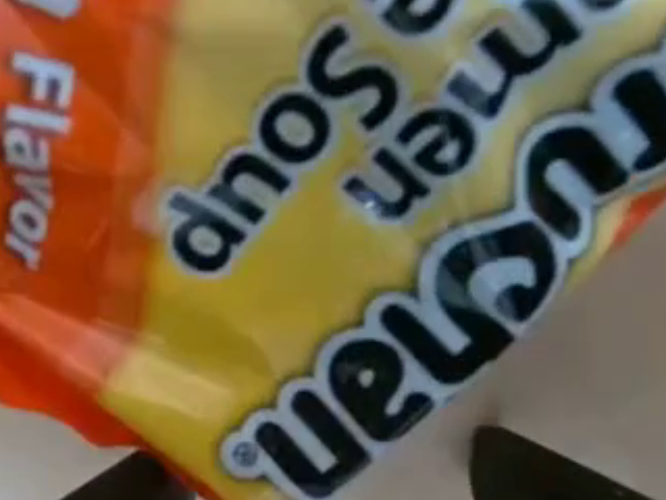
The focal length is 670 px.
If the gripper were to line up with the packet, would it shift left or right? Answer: Left
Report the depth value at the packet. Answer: 6.3 centimetres
